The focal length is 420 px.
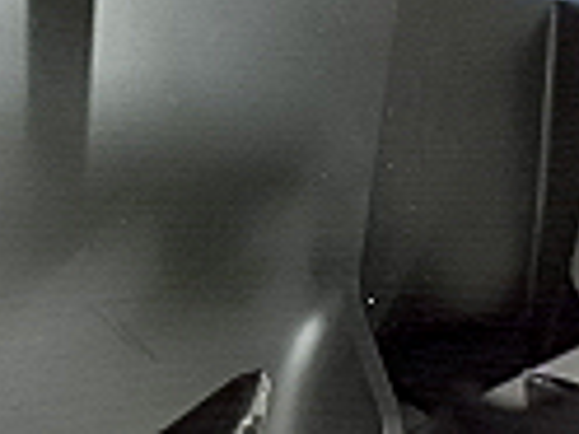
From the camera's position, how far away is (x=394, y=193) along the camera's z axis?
0.245 meters

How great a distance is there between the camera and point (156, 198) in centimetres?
15.9

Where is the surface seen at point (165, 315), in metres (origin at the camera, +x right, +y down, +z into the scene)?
(-0.048, 0.039, 0.167)

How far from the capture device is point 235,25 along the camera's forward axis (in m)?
0.160

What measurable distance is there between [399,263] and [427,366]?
0.065 metres

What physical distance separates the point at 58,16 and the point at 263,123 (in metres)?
0.074

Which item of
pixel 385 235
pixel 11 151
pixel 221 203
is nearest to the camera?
pixel 11 151

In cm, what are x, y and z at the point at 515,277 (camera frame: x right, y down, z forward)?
(17.0, 4.6, 30.1)

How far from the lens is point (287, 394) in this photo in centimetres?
19.4

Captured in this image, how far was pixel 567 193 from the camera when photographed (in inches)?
11.38

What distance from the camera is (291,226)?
18.4cm

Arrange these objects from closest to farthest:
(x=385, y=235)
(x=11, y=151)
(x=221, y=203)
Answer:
(x=11, y=151)
(x=221, y=203)
(x=385, y=235)

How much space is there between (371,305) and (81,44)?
189mm

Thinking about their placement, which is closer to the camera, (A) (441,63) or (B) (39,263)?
(B) (39,263)

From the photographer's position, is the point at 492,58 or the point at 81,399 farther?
the point at 492,58

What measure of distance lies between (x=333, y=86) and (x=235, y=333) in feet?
0.377

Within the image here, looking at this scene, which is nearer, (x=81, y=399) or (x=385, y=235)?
(x=81, y=399)

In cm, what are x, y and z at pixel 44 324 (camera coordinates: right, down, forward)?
(-8.4, 3.7, 14.9)

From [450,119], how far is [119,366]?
0.228 meters

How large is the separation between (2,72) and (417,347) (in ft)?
0.815

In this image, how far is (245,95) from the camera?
6.52 inches

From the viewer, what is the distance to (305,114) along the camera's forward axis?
0.178 meters

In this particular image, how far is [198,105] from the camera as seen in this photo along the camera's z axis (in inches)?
6.25
